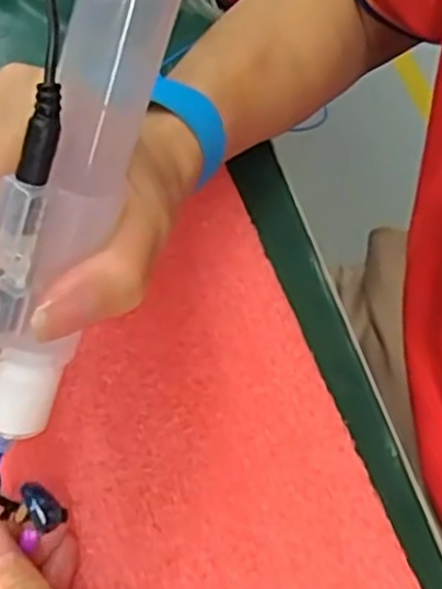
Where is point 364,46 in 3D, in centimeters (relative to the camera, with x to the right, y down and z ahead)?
(7.2, -12.5, 38.5)

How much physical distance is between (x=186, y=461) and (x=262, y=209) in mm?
122

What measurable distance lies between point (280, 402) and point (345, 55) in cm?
17.4

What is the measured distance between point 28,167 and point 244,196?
7.12 inches

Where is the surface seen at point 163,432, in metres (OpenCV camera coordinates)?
(-0.022, 0.050, 0.300)

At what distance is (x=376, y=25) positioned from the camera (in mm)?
378

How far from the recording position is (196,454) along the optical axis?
298 millimetres

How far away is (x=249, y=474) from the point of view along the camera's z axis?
0.974ft

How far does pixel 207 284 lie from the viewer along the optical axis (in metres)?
0.328

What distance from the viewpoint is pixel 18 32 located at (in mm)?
389

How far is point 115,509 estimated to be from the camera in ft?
0.939

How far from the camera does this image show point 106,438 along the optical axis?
0.296 m

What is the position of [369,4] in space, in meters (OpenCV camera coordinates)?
(0.071, -0.140, 0.368)

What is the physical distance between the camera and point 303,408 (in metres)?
0.310

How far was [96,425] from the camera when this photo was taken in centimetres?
29.7

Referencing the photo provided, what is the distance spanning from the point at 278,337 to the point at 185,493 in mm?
71
